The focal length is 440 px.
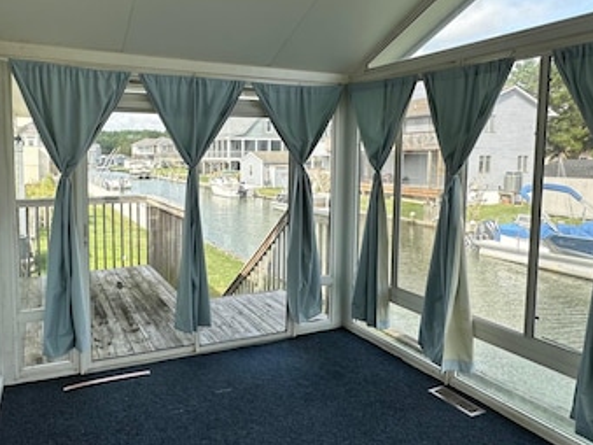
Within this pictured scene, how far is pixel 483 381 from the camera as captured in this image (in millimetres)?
3106

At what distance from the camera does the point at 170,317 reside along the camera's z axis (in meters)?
3.55

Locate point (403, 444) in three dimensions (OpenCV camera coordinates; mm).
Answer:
(529, 1168, 2583)

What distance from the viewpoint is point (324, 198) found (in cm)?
391

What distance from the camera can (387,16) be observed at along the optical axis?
10.1ft

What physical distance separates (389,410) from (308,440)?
0.60 metres

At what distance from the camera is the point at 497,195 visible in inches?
112

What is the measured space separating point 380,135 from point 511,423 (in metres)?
1.97

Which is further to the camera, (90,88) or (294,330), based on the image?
(294,330)

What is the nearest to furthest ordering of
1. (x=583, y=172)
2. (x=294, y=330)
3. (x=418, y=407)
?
1. (x=583, y=172)
2. (x=418, y=407)
3. (x=294, y=330)

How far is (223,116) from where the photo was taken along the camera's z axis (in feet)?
10.2

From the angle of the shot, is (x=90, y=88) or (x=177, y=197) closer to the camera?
(x=90, y=88)

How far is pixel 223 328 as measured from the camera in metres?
3.69

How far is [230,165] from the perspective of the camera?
136 inches

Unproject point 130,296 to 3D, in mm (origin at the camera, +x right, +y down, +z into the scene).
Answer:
(-1522, 663, 3830)

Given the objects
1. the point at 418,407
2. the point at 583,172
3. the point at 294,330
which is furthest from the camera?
the point at 294,330

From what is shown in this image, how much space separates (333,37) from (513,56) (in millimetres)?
1127

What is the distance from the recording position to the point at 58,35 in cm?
244

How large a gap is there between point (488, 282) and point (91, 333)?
2740 millimetres

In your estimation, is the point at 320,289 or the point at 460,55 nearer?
the point at 460,55

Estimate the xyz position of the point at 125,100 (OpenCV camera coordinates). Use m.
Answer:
(-1.23, -0.87, 2.92)

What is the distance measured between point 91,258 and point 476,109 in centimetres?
277

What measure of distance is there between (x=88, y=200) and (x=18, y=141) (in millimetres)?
592
